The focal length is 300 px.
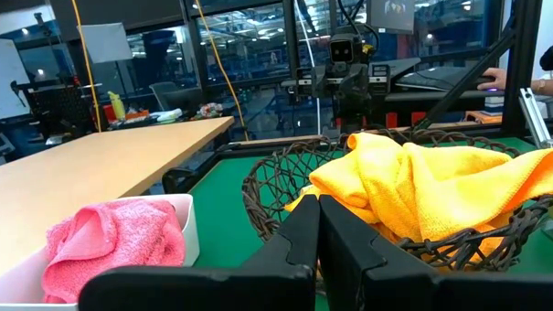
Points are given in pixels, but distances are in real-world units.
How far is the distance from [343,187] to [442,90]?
0.845 m

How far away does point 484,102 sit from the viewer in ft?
2.878

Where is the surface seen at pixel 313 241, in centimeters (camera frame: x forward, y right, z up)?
(6.9, 0.9, -2.0)

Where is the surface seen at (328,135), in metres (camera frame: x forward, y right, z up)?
(0.819, 0.144, 0.054)

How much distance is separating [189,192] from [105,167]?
0.367 m

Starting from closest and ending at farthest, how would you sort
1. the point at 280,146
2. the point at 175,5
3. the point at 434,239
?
the point at 434,239, the point at 280,146, the point at 175,5

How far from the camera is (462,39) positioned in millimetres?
3194

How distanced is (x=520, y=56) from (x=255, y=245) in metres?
0.675

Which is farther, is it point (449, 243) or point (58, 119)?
point (58, 119)

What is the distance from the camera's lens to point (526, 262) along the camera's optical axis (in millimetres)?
322

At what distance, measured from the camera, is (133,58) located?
3.471 metres

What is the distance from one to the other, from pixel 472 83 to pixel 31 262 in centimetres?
83.1

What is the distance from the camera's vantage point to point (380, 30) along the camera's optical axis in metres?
1.002

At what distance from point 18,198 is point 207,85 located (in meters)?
2.905

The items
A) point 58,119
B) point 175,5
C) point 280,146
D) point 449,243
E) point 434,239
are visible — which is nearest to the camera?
point 449,243

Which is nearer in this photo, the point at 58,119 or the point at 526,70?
the point at 526,70

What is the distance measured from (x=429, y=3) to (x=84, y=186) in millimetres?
3630

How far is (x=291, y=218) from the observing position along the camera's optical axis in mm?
84

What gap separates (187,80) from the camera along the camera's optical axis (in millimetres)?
3471

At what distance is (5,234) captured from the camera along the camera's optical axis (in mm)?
538

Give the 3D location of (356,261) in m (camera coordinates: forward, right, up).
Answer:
(0.060, 0.016, -0.022)

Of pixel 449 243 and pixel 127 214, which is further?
pixel 127 214

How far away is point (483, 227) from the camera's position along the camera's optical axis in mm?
234
